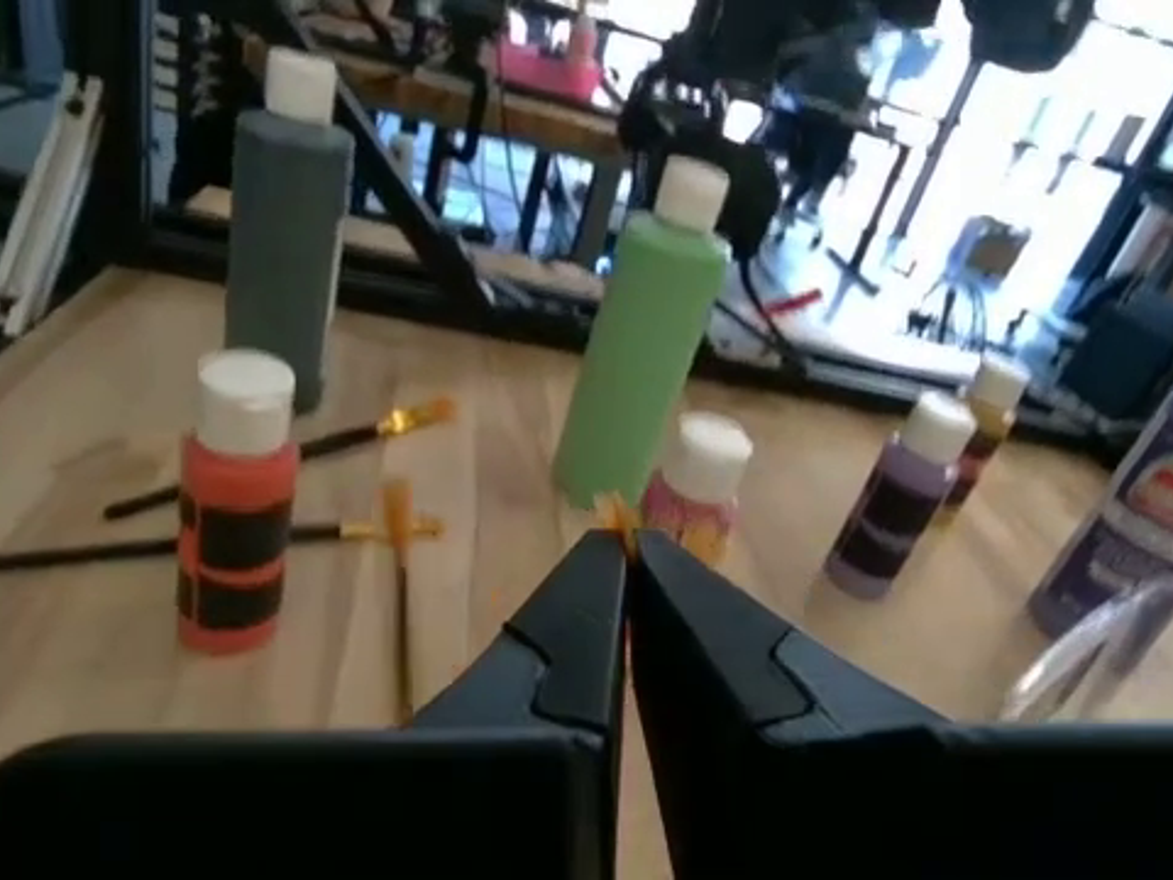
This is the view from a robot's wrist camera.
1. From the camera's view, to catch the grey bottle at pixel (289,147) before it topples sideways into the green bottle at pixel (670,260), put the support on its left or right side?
right
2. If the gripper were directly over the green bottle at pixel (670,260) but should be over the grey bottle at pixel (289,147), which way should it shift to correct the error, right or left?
left
